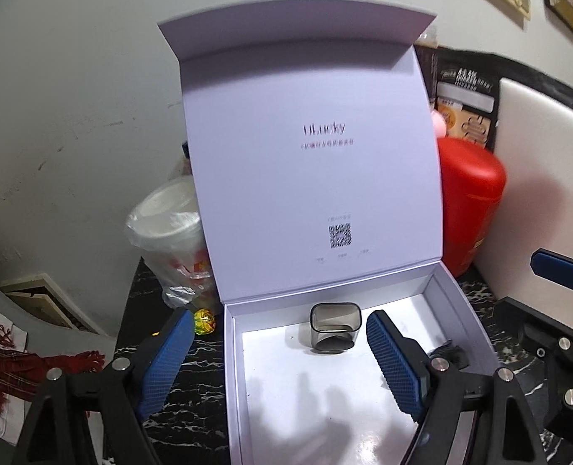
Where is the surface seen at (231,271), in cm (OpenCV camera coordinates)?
(-4.7, 3.3, 21.6)

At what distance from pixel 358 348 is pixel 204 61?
30.4 cm

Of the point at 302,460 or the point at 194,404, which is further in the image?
the point at 194,404

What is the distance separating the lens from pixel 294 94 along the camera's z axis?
7.50 inches

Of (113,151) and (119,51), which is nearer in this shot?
(119,51)

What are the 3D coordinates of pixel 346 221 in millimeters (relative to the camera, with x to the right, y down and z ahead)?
(51, -10, 215)

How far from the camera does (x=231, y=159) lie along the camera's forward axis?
0.197 m

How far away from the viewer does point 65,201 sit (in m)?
0.373

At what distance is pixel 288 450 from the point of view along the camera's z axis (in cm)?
16.2

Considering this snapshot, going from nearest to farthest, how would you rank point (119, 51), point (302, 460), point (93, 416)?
point (302, 460), point (119, 51), point (93, 416)

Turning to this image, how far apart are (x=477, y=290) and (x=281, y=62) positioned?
0.341 metres

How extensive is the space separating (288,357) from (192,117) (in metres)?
0.237

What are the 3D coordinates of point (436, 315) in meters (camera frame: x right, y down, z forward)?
(0.167, 0.090, 0.240)

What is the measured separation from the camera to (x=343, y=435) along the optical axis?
0.168 m

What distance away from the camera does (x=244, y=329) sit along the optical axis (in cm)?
25.0

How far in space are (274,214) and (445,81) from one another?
0.302m

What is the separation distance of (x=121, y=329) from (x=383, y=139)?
0.368 meters

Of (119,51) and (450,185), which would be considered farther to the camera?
(119,51)

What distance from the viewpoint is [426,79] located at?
0.234 m

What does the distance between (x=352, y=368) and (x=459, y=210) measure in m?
0.189

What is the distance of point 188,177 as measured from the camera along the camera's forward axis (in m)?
0.243

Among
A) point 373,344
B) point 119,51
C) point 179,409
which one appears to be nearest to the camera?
point 373,344

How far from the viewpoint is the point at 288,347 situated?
0.787 ft
